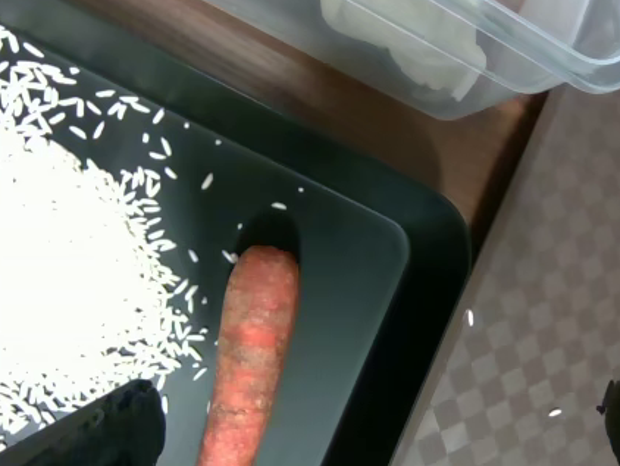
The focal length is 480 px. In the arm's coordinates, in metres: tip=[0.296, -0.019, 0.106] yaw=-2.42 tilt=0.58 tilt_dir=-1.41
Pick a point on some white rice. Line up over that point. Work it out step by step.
White rice: pixel (11, 265)
Going straight down, the gripper lands at: (298, 328)
Offset right in the picture ≈ -0.101 m
Offset up in the picture ≈ 0.024 m
Picture right, in the arm's axes = (cos(yaw), sin(yaw)) = (cos(-2.42), sin(-2.42)) = (-0.751, -0.661)
Picture up, in the arm's axes = (-sin(yaw), cos(yaw)) = (0.661, -0.751)
Move = offset right * picture right + offset up * picture up = -0.101 * (-0.751, -0.661) + 0.024 * (0.661, -0.751) = (0.092, 0.049) m
New position = tip + move = (0.296, -0.019) + (0.092, 0.049) = (0.388, 0.030) m
Length of the move = sqrt(0.092^2 + 0.049^2) = 0.104 m
Lined up to begin with (within 0.02 m)? 0.104 >= 0.02, so no
